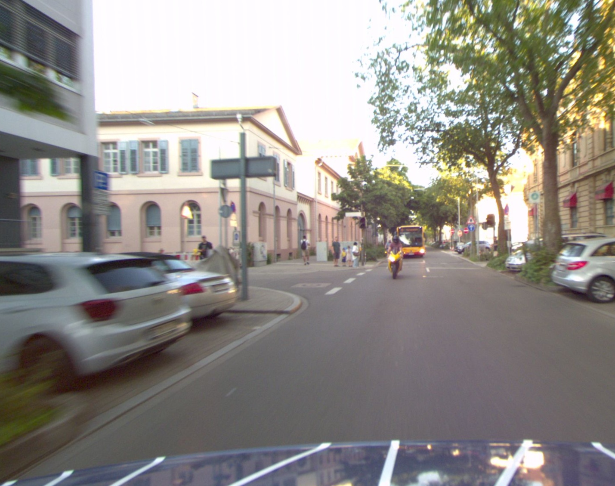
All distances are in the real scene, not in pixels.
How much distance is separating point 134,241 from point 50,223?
5.31m

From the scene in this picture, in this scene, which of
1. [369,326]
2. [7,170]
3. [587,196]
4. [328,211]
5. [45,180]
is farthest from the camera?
[328,211]

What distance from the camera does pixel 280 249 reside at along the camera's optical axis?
29072 millimetres

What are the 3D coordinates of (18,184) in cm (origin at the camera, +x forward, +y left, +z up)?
(1414, 829, 175)

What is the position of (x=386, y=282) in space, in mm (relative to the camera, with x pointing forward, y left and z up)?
(14700, -3158, -1495)

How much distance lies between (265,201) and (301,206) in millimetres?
9448

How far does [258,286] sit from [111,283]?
32.9 ft

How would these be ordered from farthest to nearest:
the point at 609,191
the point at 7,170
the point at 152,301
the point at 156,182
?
the point at 156,182, the point at 609,191, the point at 7,170, the point at 152,301

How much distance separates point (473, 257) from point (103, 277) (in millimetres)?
29385

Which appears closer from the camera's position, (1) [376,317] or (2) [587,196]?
(1) [376,317]

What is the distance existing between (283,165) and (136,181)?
9.21m

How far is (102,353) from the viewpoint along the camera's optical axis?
4548 mm

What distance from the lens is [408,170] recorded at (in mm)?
66919

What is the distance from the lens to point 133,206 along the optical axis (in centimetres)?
2601

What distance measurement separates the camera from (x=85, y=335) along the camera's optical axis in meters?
4.53

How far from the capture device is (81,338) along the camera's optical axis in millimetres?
4529

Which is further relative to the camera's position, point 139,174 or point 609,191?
point 139,174

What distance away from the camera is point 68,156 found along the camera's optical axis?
12.9 meters

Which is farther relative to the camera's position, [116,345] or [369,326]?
[369,326]

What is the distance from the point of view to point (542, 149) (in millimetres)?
11878

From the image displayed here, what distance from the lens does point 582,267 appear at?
7.94 m

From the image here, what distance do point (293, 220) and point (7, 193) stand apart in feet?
63.7

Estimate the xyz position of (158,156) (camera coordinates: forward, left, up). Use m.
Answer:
(26.61, 8.48, 5.28)
